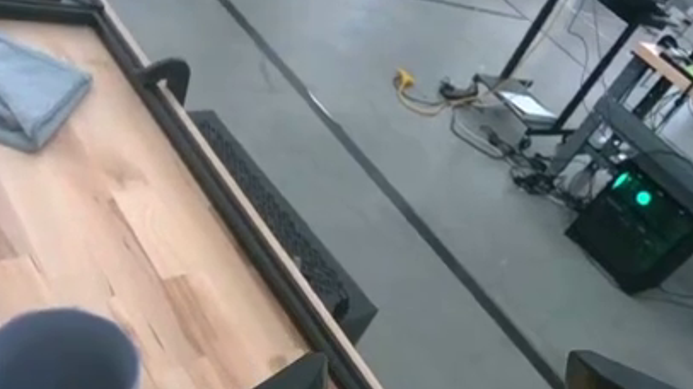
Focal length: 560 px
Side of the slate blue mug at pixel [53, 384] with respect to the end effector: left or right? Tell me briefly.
Left.
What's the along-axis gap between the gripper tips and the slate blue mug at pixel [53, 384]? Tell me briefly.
23.3 cm.
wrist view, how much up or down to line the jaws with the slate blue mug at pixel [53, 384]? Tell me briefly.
Shift 14.9 cm down to line up.
